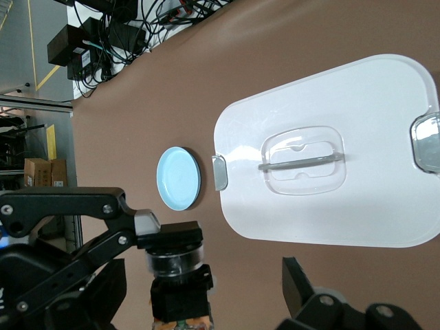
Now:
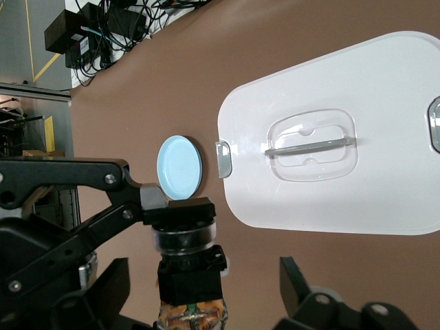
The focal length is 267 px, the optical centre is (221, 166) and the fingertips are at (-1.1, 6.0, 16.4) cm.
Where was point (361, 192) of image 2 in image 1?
[351, 206]
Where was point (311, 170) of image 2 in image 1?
[302, 184]
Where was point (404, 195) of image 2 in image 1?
[391, 209]
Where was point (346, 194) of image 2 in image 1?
[336, 207]
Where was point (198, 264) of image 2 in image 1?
[187, 284]
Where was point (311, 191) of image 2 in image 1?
[303, 204]
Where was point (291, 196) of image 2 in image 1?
[284, 209]
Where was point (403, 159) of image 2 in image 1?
[389, 175]
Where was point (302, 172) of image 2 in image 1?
[294, 185]
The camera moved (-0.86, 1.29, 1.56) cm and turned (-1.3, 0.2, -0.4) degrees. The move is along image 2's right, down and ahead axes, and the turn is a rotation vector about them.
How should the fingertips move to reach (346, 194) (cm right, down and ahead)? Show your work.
Same point in image 1: (336, 207)
Lens distortion: small
Without the rotation = (336, 207) rotated by (1.3, -0.2, 0.4) degrees = (334, 202)
Disparity in x = 334 - 346 = -12 px
Pixels from centre = 334 - 221 = 113 px
Depth = (focal length * move right - pixels from centre * move ahead) / disparity = (267 * (-0.86) - 113 * 1.56) / (-12) = (-229.62 - 176.28) / (-12) = -405.9 / (-12) = 33.8 cm
Right of the camera = (x - centre x) * depth / focal length = (346 - 221) * 33.8 / 267 = 15.8 cm
Down from the camera = (y - centre y) * depth / focal length = (194 - 166) * 33.8 / 267 = 3.5 cm
Offset = (right, down, depth) - fingertips = (15.8, 3.5, 33.8) - (-1.1, 6.0, 16.4) = (16.9, -2.5, 17.4) cm
Between the fingers? no
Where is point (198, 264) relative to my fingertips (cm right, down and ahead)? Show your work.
Same point in image 1: (187, 284)
Lens distortion: small
Without the rotation = (187, 284) rotated by (1.3, -0.2, 0.4) degrees = (186, 277)
Disparity in y = 277 - 264 = 13 px
Pixels from centre = 277 - 166 = 111 px
Depth = (focal length * move down - pixels from centre * move ahead) / disparity = (267 * 1.29 - 111 * 1.56) / 13 = (344.43 - 173.16) / 13 = 171.27 / 13 = 13.2 cm
Right of the camera = (x - centre x) * depth / focal length = (198 - 221) * 13.2 / 267 = -1.1 cm
Down from the camera = (y - centre y) * depth / focal length = (264 - 166) * 13.2 / 267 = 4.8 cm
Offset = (right, down, depth) - fingertips = (-1.1, 4.8, 13.2) - (-1.1, 6.0, 16.4) = (0.0, -1.2, -3.2) cm
Between the fingers? maybe
